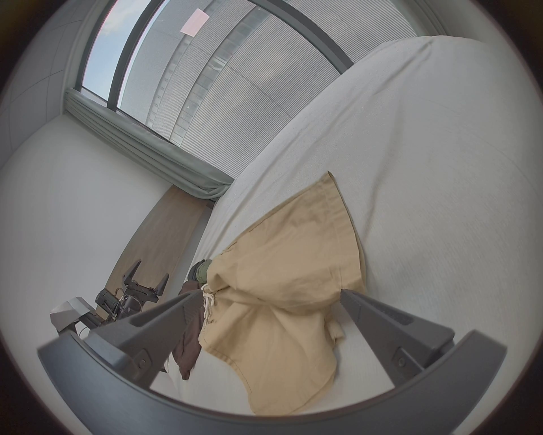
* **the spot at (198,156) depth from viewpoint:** 121.7 centimetres
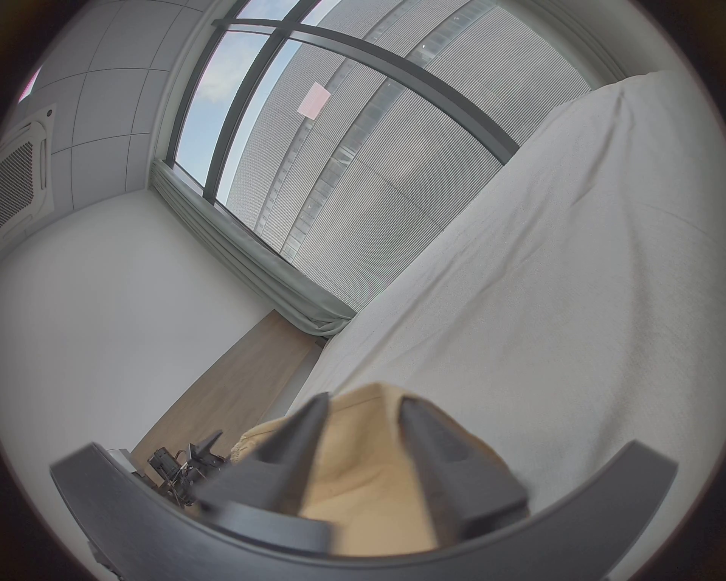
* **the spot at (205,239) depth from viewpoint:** 127.1 centimetres
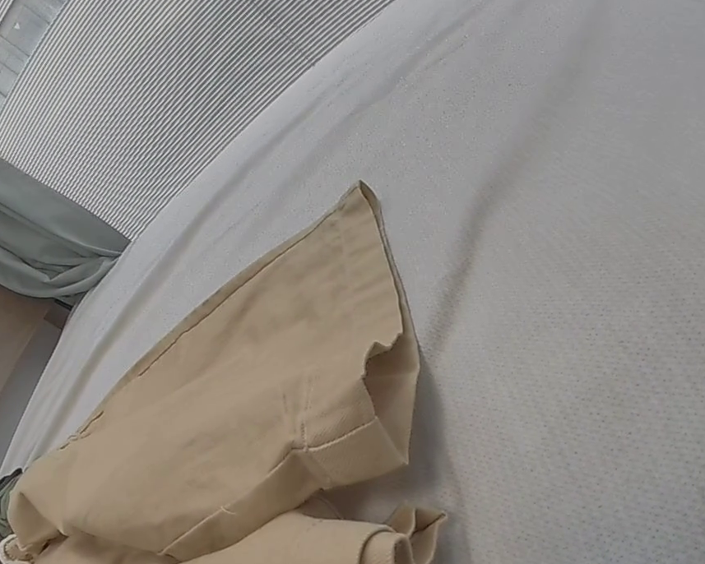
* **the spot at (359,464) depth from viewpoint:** 9.9 centimetres
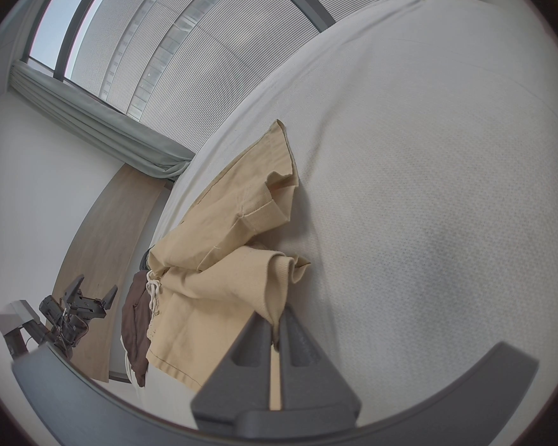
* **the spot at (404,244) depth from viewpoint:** 7.2 centimetres
